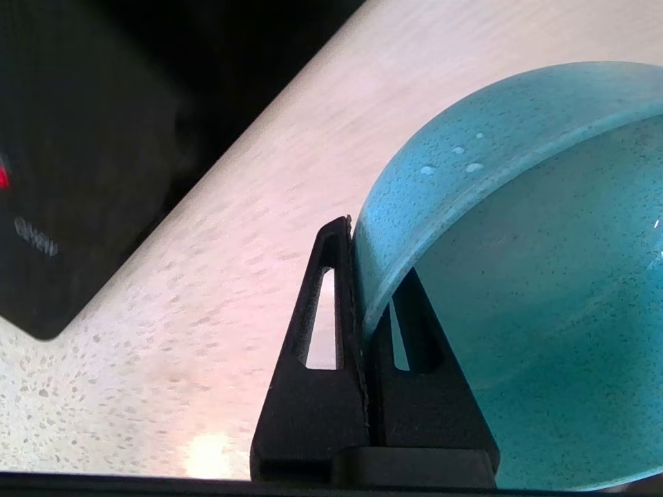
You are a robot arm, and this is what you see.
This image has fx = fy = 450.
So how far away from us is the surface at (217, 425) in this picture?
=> 0.276 m
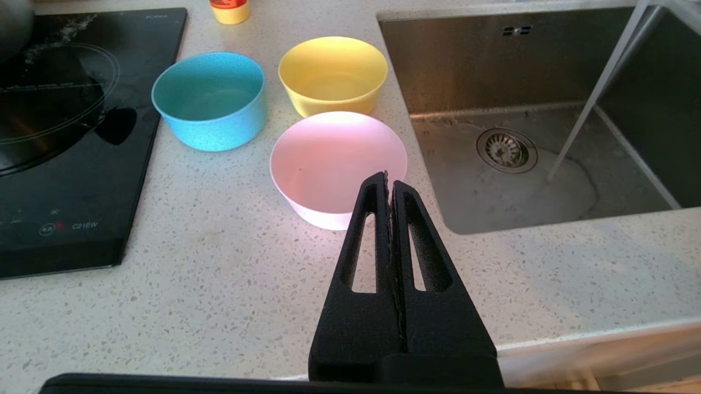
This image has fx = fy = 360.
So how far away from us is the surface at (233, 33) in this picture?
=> 0.519 m
